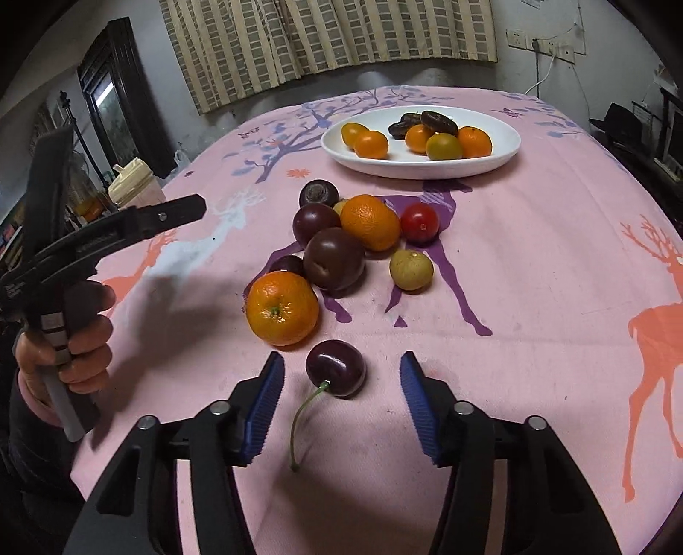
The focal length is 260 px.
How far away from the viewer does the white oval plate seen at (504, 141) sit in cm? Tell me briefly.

24.7 centimetres.

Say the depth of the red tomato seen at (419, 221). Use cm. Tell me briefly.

Roughly 17.2 centimetres.

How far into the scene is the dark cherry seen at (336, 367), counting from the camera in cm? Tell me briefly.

Somewhere near 11.8 centimetres.

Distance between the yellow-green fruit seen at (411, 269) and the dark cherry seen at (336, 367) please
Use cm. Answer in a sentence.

I'd say 7.2 centimetres.

